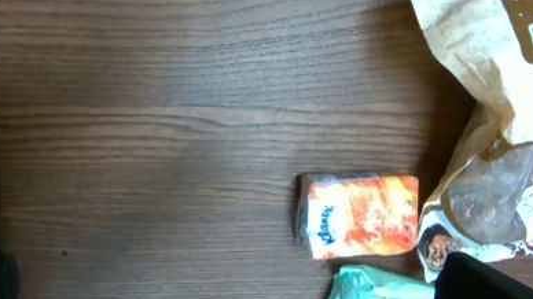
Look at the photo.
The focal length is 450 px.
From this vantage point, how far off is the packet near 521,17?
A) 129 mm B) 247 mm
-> B)
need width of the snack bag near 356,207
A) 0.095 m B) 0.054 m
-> B)
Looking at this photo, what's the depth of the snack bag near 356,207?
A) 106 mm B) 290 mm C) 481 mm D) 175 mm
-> B)
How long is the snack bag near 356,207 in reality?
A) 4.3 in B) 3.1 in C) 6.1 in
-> B)
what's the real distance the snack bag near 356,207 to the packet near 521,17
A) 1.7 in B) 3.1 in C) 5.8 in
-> C)
